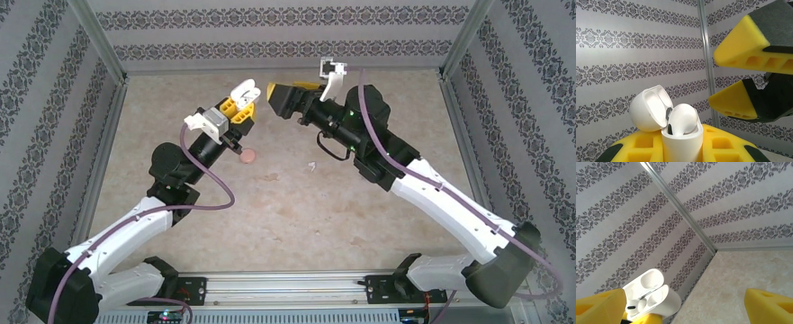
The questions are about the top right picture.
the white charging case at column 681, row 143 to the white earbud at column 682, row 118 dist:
13 mm.
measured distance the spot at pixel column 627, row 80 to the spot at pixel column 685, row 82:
324 mm.
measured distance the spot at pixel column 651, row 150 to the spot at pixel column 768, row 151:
778 mm.
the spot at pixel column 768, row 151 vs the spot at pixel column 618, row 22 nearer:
The spot at pixel column 618, row 22.
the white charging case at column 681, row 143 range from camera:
59 mm.
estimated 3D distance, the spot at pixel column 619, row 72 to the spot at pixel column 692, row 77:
418 mm.
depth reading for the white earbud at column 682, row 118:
68 mm.
